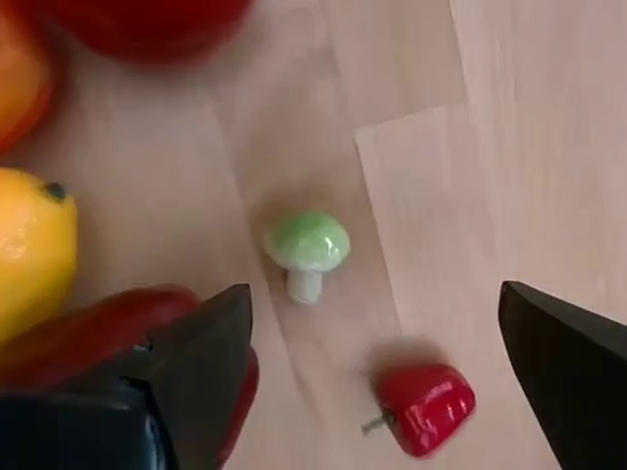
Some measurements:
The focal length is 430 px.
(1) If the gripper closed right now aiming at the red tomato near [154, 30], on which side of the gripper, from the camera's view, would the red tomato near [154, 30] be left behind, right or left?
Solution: left
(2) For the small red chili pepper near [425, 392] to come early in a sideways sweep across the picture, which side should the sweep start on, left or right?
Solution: right
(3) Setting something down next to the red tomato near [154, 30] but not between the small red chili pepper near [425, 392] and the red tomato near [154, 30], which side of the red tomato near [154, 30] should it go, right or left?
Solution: left
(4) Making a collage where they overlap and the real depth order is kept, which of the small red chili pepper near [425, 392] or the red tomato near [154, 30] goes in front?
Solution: the red tomato
